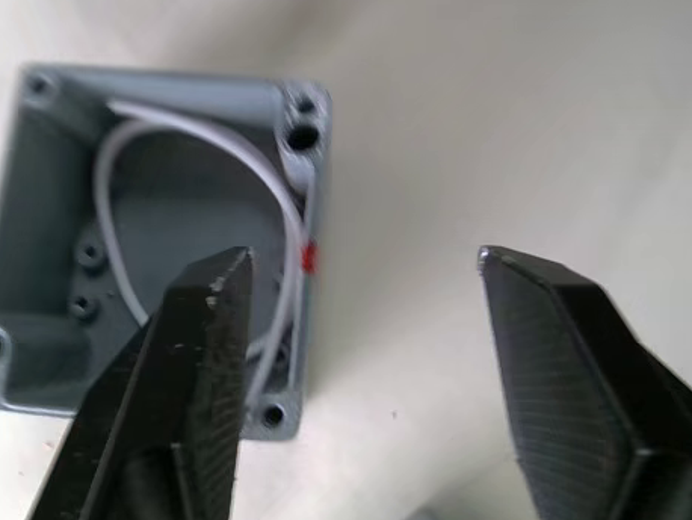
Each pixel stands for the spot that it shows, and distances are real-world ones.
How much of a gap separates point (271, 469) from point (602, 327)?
112 mm

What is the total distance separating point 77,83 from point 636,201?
15.0 centimetres

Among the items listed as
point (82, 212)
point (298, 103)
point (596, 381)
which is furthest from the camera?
point (82, 212)

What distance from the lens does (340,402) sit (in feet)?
0.529

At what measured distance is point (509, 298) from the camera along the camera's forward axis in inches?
3.66

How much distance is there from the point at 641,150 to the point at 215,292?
0.473 feet

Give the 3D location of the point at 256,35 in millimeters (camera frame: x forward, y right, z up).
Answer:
(177, -28, 69)

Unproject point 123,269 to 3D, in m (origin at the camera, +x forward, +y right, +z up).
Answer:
(0.156, -0.059, -0.003)

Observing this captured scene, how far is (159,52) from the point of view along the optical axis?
0.579 feet

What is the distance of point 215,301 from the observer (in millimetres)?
75

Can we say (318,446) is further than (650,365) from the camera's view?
Yes

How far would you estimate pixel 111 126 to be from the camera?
5.99 inches

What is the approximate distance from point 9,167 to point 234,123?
53 millimetres

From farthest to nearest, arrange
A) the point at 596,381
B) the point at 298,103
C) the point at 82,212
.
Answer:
the point at 82,212, the point at 298,103, the point at 596,381

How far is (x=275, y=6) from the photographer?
0.586 ft

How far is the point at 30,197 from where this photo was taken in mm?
135

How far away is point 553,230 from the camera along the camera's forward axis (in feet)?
0.549

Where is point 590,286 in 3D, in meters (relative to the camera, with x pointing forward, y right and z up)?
(0.079, 0.031, -0.003)

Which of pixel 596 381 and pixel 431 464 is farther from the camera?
pixel 431 464

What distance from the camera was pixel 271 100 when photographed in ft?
0.432

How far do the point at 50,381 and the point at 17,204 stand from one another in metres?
0.041

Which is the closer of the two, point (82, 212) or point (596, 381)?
point (596, 381)

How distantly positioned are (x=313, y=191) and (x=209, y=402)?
0.225 ft
